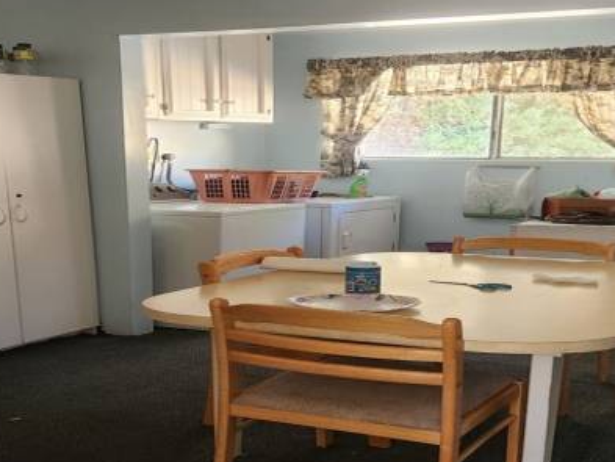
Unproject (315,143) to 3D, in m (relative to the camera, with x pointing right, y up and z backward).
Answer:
(0.06, 0.71, -5.81)

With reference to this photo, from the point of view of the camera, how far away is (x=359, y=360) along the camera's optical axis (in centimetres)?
241

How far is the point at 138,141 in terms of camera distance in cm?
389

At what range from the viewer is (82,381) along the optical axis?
10.6ft

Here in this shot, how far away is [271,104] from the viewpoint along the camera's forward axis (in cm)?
506

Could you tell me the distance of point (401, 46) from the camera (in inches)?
215

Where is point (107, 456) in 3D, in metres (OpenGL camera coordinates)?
(-0.69, -0.77, -2.44)

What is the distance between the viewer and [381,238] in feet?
17.1

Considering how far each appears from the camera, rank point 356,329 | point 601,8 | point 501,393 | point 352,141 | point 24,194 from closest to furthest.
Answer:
1. point 356,329
2. point 501,393
3. point 601,8
4. point 24,194
5. point 352,141

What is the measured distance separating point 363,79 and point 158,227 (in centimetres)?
226

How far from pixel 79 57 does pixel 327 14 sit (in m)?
1.40

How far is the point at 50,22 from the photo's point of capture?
151 inches

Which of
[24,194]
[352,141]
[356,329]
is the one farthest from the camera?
[352,141]

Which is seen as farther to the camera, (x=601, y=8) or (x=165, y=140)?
(x=165, y=140)

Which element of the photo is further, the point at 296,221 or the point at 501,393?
the point at 296,221

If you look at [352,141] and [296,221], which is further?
[352,141]

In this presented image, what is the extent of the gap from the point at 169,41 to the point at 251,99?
829 mm

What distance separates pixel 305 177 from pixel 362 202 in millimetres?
504

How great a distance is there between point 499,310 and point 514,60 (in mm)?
3654

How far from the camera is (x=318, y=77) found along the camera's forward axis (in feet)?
18.6

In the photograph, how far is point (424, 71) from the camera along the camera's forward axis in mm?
5409

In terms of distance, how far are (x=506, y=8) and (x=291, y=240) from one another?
1.91 metres

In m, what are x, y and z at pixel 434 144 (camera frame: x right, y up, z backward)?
(0.97, 0.67, -5.58)
